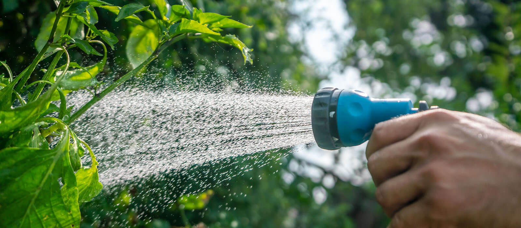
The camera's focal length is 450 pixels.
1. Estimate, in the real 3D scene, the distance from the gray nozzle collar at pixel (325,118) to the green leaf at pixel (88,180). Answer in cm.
roughly 22.1 cm
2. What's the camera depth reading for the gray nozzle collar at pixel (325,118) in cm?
roughly 43.4 cm
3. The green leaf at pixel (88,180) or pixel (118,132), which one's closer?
the green leaf at pixel (88,180)
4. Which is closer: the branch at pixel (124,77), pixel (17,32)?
the branch at pixel (124,77)
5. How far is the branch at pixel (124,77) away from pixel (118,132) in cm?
roughly 18.5 cm
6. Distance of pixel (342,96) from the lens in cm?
roughly 43.5 cm
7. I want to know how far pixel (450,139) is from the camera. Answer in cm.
roughly 33.2 cm
